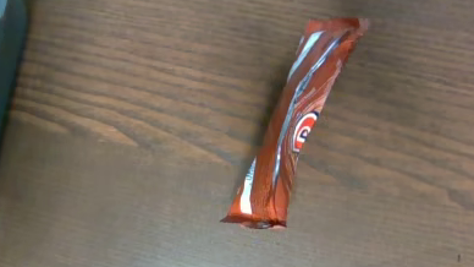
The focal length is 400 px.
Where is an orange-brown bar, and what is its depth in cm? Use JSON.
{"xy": [258, 208], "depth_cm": 26.8}
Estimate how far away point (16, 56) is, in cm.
34.0
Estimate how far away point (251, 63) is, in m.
0.323
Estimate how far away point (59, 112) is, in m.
0.340
